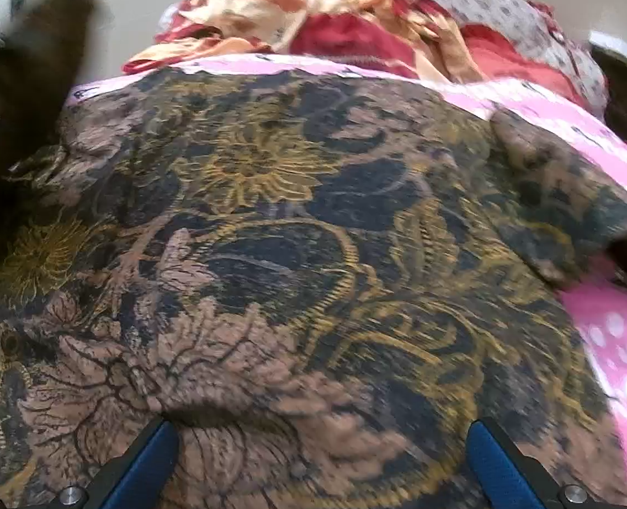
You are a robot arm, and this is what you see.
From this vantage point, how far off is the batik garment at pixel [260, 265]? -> 15 cm
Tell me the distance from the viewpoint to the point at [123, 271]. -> 16 cm
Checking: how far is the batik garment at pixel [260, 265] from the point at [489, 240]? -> 12 cm
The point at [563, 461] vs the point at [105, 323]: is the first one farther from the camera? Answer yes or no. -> no
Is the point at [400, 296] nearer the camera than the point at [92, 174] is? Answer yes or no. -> yes
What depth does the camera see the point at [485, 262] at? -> 15 cm
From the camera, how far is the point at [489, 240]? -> 17 cm
